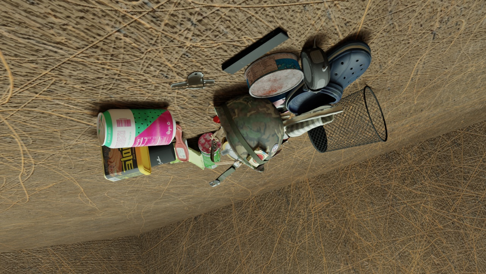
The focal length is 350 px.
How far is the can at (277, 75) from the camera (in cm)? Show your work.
Edge pixels: (247, 84), (299, 65)
True span parallel to the image plane ≈ 12.8 cm
Span in pixels = √((299 − 247)² + (84 − 65)²) = 55 px
Distance = focal length × true span / span in pixels = 350 × 12.8 / 55 = 81.5 cm
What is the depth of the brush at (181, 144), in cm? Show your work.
Edge pixels: (176, 124), (183, 161)
True span parallel to the image plane ≈ 11.4 cm
Span in pixels = √((183 − 176)² + (161 − 124)²) = 38 px
Distance = focal length × true span / span in pixels = 350 × 11.4 / 38 = 105.0 cm
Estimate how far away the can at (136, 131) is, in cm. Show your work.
Edge pixels: (96, 128), (175, 128)
True span parallel to the image plane ≈ 18.5 cm
Span in pixels = 175 − 96 = 79 px
Distance = focal length × true span / span in pixels = 350 × 18.5 / 79 = 82.0 cm
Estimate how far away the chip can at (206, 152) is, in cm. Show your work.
Edge pixels: (204, 133), (215, 167)
True span parallel to the image plane ≈ 12.6 cm
Span in pixels = √((215 − 204)² + (167 − 133)²) = 36 px
Distance = focal length × true span / span in pixels = 350 × 12.6 / 36 = 122.5 cm
